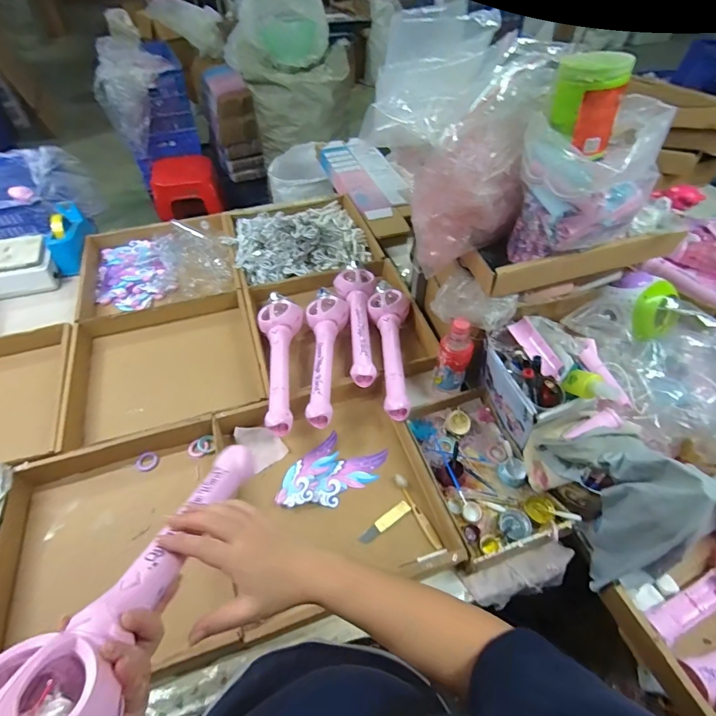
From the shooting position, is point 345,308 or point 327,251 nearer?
point 345,308

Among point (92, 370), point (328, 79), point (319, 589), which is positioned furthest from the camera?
point (328, 79)

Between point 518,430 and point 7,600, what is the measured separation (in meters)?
0.86

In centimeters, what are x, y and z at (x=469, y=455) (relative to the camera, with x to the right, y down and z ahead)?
(21.2, 18.7, 77.2)

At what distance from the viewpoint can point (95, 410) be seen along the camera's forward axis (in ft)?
2.68

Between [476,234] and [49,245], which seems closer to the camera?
[476,234]

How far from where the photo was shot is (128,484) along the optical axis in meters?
0.73

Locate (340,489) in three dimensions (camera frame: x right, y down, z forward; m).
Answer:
(-0.032, 0.238, 0.730)

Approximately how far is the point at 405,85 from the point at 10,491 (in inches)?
34.46

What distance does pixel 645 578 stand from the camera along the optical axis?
1.943 ft

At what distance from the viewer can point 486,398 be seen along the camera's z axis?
2.742 ft

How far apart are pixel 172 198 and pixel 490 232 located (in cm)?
173.7

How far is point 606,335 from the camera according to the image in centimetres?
76.7

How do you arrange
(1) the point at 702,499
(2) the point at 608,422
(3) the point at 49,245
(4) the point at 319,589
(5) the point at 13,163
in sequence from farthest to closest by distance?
(5) the point at 13,163 > (3) the point at 49,245 > (2) the point at 608,422 > (1) the point at 702,499 > (4) the point at 319,589

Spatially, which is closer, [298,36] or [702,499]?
[702,499]

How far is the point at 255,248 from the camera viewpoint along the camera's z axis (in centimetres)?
105.0

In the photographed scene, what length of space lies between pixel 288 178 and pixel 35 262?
901 mm

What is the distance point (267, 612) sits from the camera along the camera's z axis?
36.9 cm

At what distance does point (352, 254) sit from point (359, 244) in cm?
5.0

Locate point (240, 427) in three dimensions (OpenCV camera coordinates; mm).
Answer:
(-229, 136, 786)

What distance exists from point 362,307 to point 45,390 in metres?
0.75

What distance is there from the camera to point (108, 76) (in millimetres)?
1748

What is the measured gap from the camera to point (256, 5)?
5.968ft
